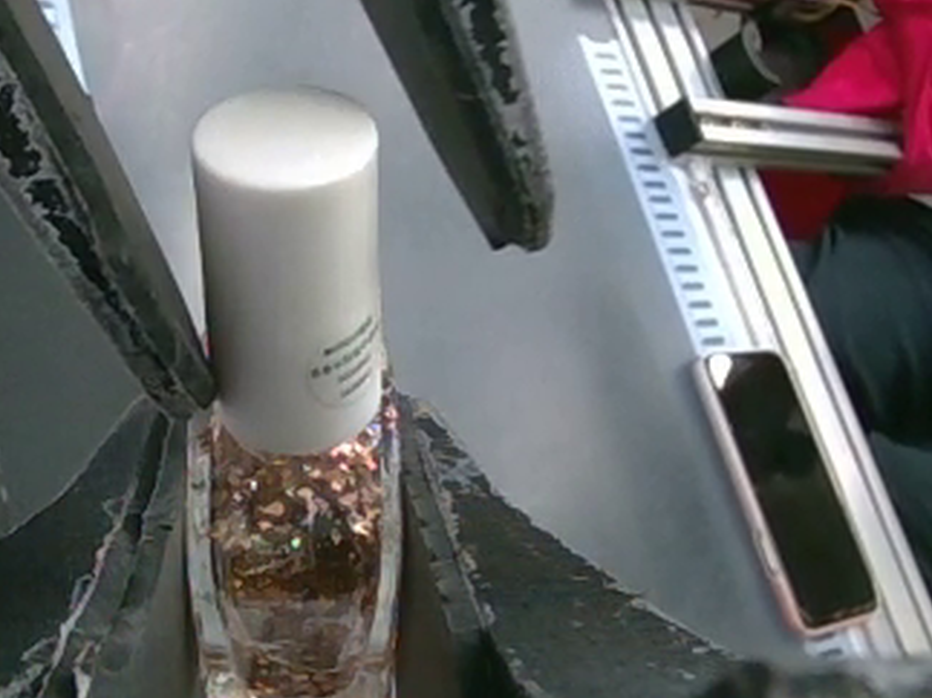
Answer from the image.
Input: Moving sideways, through which edge could the white cap at (284, 139) leave the frame after the shorter trip: right or left? Return JSON.
Output: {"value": "left"}
Input: Which side edge of the image does the white cap at (284, 139) fail to be nearer to than the phone at (812, 549), right or left? Return JSON.
Output: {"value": "right"}
Input: Sliding the bottle at (292, 451) straight sideways in the image until it meets the phone at (812, 549), which direction would it travel: right or left? Return JSON.
Output: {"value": "right"}
